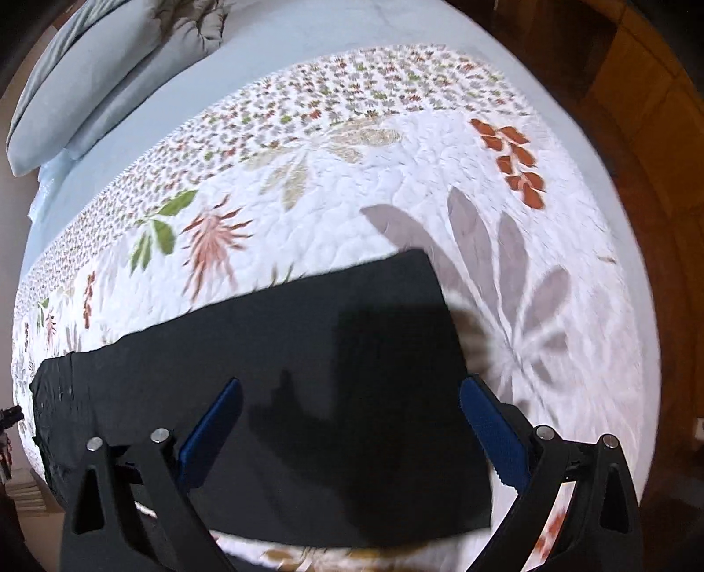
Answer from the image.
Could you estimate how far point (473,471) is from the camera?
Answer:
13.5 centimetres
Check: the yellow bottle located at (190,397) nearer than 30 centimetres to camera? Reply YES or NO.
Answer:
I can't find the yellow bottle in this picture.
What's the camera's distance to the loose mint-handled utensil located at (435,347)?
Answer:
I'd need a view that shows the loose mint-handled utensil, and this one doesn't.
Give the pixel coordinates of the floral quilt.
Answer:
(352,175)
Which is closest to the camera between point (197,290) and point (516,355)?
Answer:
point (516,355)
